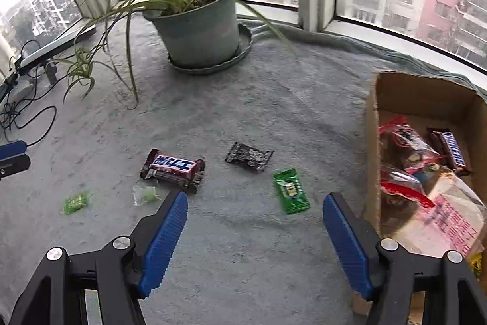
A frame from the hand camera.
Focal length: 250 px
Which direction on screen, down or up, brings the green candy located at (290, 193) to the cardboard box located at (430, 101)?
Up
Compared with 10 millimeters, is the green candy located at (290, 193) wider?
Yes
Toward which side of the frame must the cardboard box located at (430, 101) be moved to get to the potted plant located at (192, 13)? Say left or right.
Left
with the potted plant located at (192, 13) as reference, is the green candy located at (290, 193) up or down in the image
Down
